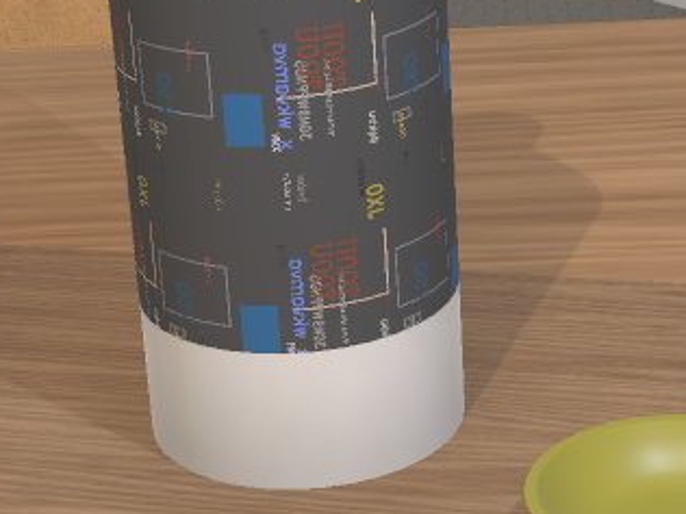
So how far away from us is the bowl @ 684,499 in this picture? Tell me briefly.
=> Roughly 594 mm from the viewpoint.
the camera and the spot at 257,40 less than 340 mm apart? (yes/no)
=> no
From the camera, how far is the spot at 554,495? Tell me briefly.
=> It's about 584 mm away.
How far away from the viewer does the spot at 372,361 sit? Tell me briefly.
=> That's 610 mm.
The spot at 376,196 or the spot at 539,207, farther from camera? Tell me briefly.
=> The spot at 539,207 is farther.
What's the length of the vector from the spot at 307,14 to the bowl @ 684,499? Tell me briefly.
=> Estimated: 156 mm.
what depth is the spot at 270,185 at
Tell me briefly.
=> 585 mm, roughly.
